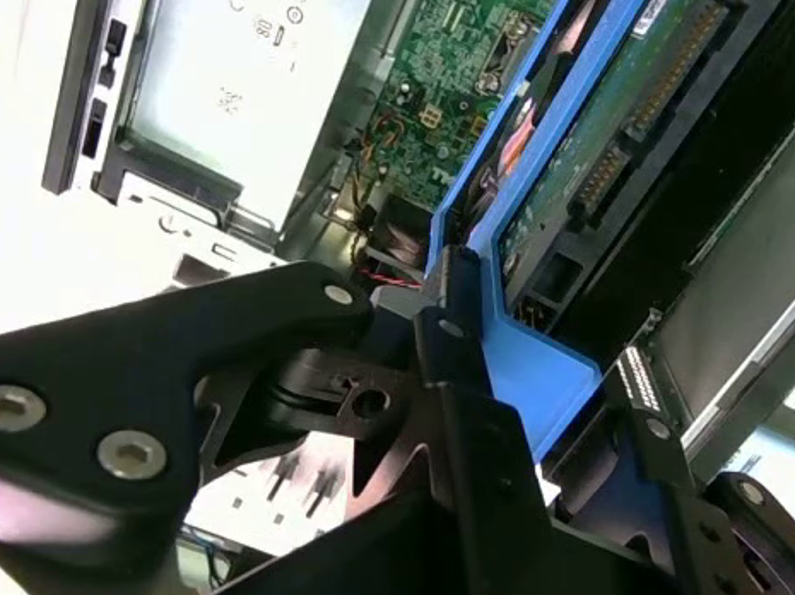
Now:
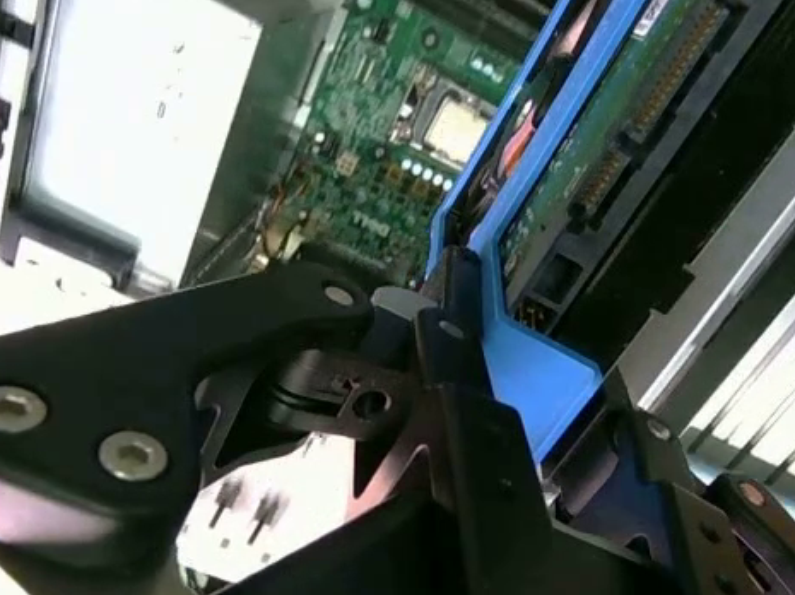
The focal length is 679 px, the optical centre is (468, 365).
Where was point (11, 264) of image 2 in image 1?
[113, 201]
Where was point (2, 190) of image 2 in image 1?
[109, 122]
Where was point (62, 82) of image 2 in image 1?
[178, 6]
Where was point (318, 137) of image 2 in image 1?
[404, 88]
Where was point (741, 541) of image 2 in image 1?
on the gripper
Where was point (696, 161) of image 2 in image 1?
moved
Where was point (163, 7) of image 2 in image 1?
out of view
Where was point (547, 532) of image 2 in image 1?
on the gripper
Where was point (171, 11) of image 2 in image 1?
out of view
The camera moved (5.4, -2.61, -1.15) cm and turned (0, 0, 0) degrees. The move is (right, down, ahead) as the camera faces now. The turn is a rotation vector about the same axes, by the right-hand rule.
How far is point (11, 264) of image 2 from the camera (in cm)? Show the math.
Match in image 1: (113, 201)
Lens distortion: small
Corrected for the turn = (113, 201) rotated by (0, 0, 0) degrees = (113, 201)
Shift in x = 113 − 11 = 102 px
Pixels from centre = 113 − 468 = -355 px
Depth = (focal length × move right − pixels from centre × move ahead) ÷ shift = (679 × 5.4 − (-355) × (-1.15)) ÷ 102 = (3666.6 − 408.25) ÷ 102 = 3258.35 ÷ 102 = 31.9 cm
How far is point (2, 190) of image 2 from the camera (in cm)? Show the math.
Match in image 1: (109, 122)
Lens distortion: small
Corrected for the turn = (109, 122) rotated by (0, 0, 0) degrees = (109, 122)
Shift in x = 109 − 2 = 107 px
Pixels from centre = 109 − 468 = -359 px
Depth = (focal length × move right − pixels from centre × move ahead) ÷ shift = (679 × 5.4 − (-359) × (-1.15)) ÷ 107 = (3666.6 − 412.85) ÷ 107 = 3253.75 ÷ 107 = 30.4 cm
